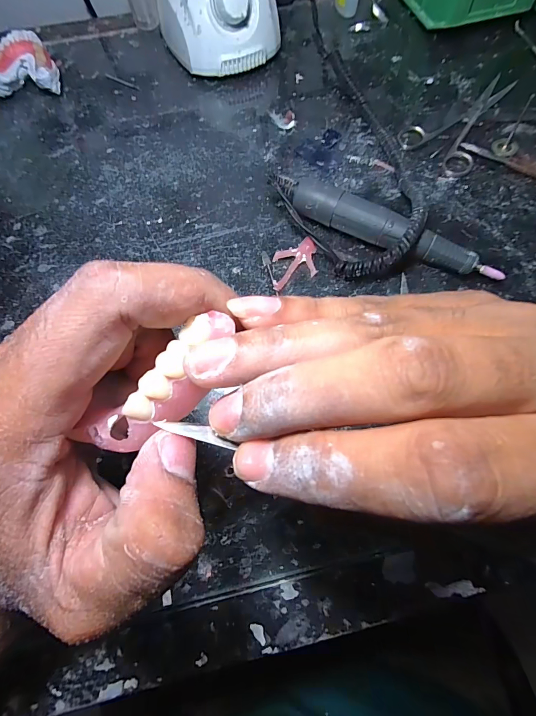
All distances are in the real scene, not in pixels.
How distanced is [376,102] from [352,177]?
101 millimetres

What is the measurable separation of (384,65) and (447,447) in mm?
446

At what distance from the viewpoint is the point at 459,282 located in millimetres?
264

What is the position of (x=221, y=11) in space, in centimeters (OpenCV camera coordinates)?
(-4.2, -31.3, 30.7)

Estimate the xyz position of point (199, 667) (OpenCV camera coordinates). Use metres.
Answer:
(-0.037, 0.166, 0.183)

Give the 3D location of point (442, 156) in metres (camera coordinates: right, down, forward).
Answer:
(0.158, -0.181, 0.307)

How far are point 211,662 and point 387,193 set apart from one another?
1.162ft

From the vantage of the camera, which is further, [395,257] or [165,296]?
[395,257]

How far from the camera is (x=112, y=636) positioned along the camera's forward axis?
7.46 inches

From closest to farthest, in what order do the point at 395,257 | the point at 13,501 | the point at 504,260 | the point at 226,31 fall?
1. the point at 13,501
2. the point at 395,257
3. the point at 504,260
4. the point at 226,31

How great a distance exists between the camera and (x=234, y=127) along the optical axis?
1.076 ft

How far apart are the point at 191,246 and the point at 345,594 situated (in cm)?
26.4

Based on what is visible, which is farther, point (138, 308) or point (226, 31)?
point (226, 31)

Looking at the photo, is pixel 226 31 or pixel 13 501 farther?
pixel 226 31

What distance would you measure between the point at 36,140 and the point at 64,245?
0.446ft

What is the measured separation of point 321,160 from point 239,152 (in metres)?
0.077

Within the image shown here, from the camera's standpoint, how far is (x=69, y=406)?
0.084 m

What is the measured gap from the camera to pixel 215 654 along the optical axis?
0.185 metres

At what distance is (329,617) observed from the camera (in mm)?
190

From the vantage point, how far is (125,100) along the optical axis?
0.343m

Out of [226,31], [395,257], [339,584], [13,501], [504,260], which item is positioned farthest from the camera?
[226,31]

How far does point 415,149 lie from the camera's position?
0.311 metres

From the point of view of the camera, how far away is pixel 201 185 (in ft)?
0.999
